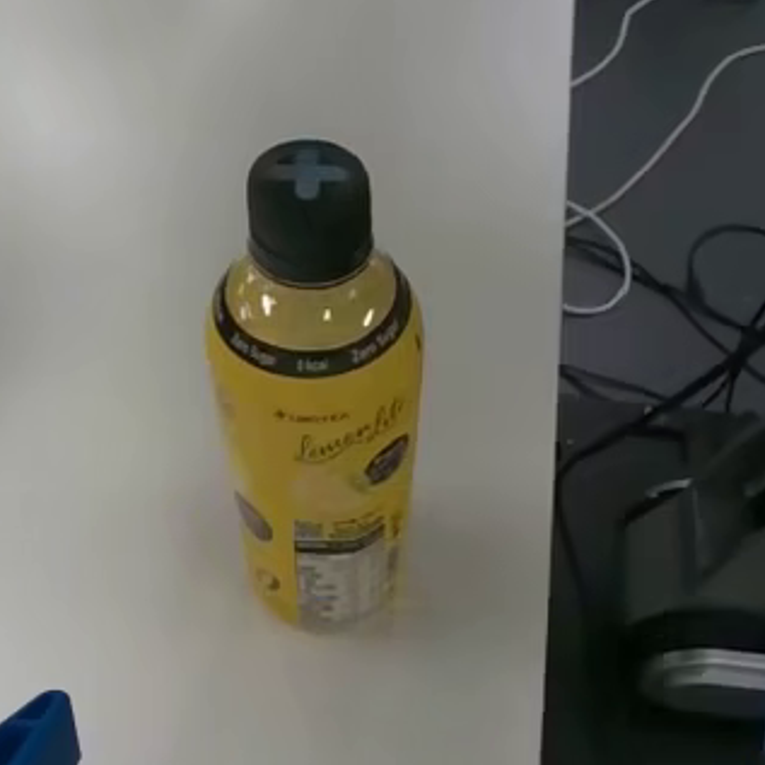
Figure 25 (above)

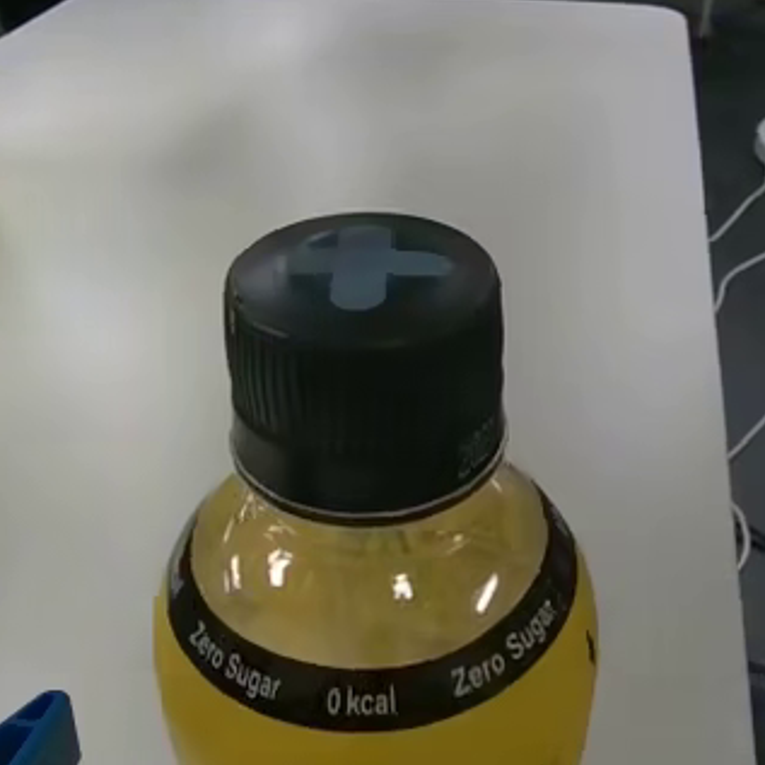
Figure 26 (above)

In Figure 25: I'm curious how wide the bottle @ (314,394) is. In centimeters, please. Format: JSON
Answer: {"estimate_cm": 5.9}
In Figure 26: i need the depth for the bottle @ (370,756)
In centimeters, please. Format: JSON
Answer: {"estimate_cm": 10.9}
